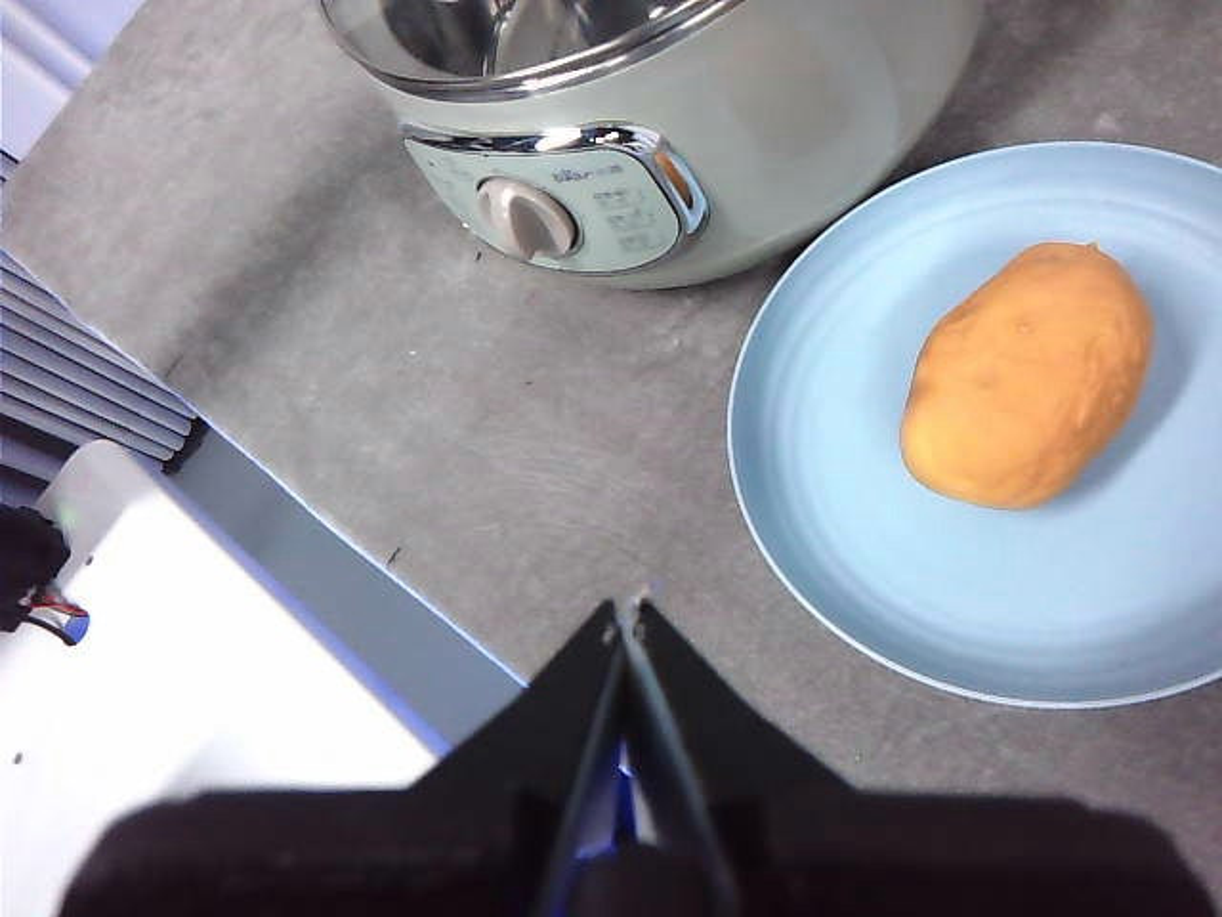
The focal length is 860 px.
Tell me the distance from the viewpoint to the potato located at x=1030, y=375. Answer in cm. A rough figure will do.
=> Roughly 25cm.
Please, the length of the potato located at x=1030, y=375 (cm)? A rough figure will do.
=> That's around 9cm.
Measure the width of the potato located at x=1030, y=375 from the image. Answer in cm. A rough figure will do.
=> Roughly 6cm.
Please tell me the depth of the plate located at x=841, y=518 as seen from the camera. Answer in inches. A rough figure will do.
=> Roughly 12in from the viewpoint.
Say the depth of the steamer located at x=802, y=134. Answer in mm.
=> Its depth is about 299mm.
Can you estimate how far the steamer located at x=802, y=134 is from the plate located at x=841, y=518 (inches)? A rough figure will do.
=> Somewhere around 5in.
